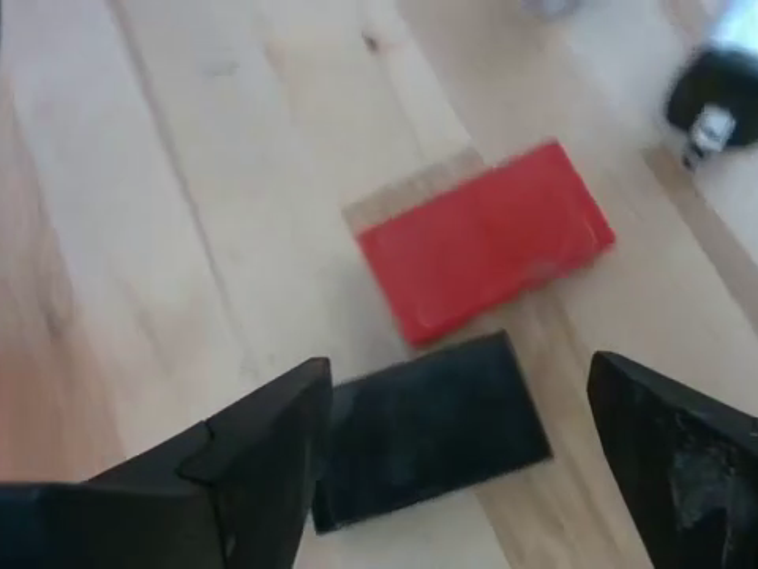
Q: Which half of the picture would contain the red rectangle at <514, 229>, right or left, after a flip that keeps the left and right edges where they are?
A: right
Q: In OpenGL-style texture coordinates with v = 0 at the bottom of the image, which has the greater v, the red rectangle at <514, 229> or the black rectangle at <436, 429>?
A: the red rectangle
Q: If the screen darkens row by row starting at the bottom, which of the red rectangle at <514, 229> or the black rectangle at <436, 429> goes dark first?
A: the black rectangle
